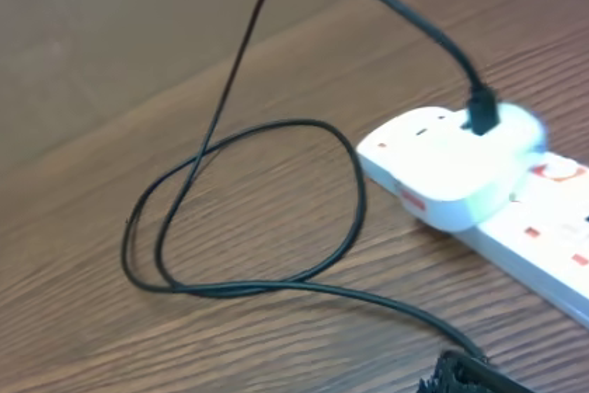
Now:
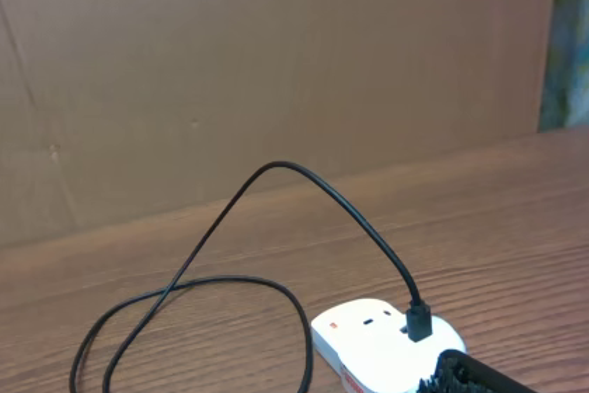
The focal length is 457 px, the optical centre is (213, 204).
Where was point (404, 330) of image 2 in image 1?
[466, 126]
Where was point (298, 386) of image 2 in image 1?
[352, 217]
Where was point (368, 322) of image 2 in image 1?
[421, 132]
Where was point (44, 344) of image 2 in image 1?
[92, 234]
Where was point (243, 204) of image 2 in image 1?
[264, 48]
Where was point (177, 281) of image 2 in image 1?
[207, 144]
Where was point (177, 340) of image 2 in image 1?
[220, 201]
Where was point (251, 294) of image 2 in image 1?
[289, 137]
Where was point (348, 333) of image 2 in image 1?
[400, 148]
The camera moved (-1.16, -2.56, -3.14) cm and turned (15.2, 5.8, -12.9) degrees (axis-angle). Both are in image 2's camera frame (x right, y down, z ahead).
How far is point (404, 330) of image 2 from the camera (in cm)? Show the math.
Match in image 1: (466, 126)
Lens distortion: small
With the camera's turn undone = (466, 126) rotated by (-15.2, -5.8, 12.9) degrees = (407, 299)
Parallax in y = 299 - 330 = -31 px
Pixels from centre = 299 - 204 = 95 px
Depth = (focal length * move down - pixels from centre * move ahead) / parallax = (457 * (-2.56) - 95 * (-3.14)) / (-31) = (-1169.92 - (-298.3)) / (-31) = -871.62 / (-31) = 28.1 cm
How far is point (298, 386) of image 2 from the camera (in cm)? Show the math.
Match in image 1: (352, 217)
Lens distortion: small
With the camera's turn undone = (352, 217) rotated by (-15.2, -5.8, 12.9) degrees = (288, 366)
Parallax in y = 366 - 386 = -20 px
Pixels from centre = 366 - 204 = 162 px
Depth = (focal length * move down - pixels from centre * move ahead) / parallax = (457 * (-2.56) - 162 * (-3.14)) / (-20) = (-1169.92 - (-508.68)) / (-20) = -661.24 / (-20) = 33.1 cm
